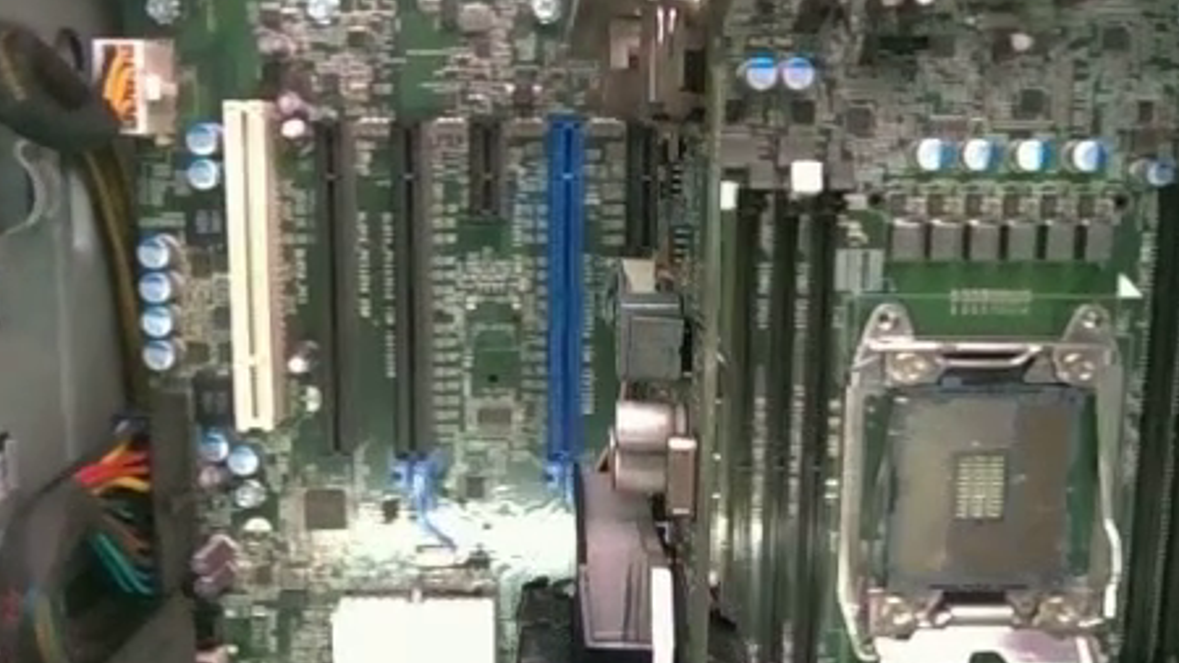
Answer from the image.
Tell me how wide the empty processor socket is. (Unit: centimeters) I'd estimate 7.4 cm.
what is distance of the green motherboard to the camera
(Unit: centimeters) That's 28.1 cm.
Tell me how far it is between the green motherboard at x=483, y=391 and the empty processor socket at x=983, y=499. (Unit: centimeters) Approximately 14.2 cm.
